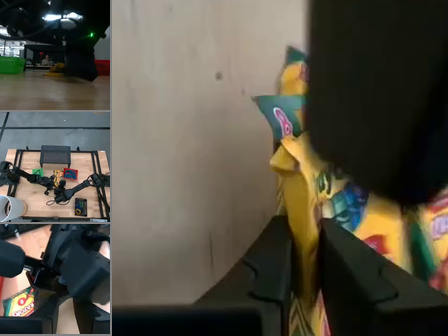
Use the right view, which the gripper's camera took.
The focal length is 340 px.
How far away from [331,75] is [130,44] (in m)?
0.071

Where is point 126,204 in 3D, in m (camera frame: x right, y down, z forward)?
(-0.044, 0.010, 0.096)

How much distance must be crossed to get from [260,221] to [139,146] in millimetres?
52

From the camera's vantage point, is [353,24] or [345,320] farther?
[345,320]

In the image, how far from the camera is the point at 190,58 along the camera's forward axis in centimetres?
11.3

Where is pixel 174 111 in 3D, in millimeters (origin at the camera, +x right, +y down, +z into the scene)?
(-33, -18, 107)

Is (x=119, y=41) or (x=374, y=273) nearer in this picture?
(x=374, y=273)

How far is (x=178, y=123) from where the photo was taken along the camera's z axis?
0.107 m

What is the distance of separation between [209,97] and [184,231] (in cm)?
4.5

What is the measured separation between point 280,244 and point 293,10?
111 millimetres

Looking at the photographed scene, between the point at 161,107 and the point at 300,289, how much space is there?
6.7 centimetres

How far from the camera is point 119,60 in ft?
0.320

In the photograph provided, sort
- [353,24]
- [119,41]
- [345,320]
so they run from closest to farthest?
1. [353,24]
2. [345,320]
3. [119,41]

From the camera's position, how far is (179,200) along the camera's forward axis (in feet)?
0.350

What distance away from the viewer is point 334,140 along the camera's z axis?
6.1 cm

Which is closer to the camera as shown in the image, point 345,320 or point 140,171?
point 345,320

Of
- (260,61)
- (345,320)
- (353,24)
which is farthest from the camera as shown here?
(260,61)

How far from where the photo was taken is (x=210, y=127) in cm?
11.5

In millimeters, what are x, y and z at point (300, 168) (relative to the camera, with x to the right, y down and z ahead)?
(5, 0, 88)

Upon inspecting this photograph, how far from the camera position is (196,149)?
0.365ft

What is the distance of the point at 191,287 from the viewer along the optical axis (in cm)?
10.9

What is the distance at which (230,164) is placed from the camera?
12.0 centimetres

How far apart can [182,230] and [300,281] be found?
4.1cm
